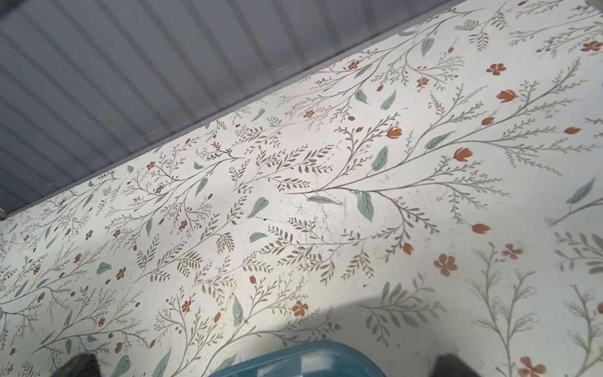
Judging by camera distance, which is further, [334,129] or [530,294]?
[334,129]

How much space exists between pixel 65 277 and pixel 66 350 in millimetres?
131

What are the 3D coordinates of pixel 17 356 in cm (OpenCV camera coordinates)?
(-39.8, 22.1, 44.3)

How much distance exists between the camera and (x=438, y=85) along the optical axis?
1.305 feet

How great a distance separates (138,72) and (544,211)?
564mm

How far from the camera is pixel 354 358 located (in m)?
0.211

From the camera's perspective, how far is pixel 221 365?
31.6 cm

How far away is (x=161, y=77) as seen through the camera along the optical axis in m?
0.552

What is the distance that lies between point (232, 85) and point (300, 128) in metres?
0.189

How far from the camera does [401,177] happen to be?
35.0 cm

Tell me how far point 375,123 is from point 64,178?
0.689m

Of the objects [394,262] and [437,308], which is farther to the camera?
[394,262]

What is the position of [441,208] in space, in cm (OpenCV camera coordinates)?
(12.1, 1.6, 31.5)

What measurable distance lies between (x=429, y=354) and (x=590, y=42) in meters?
0.314

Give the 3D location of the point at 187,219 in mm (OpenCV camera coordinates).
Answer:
(-158, 40, 452)

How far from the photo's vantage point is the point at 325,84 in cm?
48.8

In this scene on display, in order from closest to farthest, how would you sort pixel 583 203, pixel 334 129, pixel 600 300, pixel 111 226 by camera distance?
pixel 600 300 → pixel 583 203 → pixel 334 129 → pixel 111 226

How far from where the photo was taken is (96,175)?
0.654m

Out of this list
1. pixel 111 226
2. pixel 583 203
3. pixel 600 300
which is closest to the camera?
pixel 600 300

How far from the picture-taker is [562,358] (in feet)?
0.757

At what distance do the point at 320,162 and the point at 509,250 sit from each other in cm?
20.2

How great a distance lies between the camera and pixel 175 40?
1.666 ft

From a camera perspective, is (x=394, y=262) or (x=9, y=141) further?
(x=9, y=141)
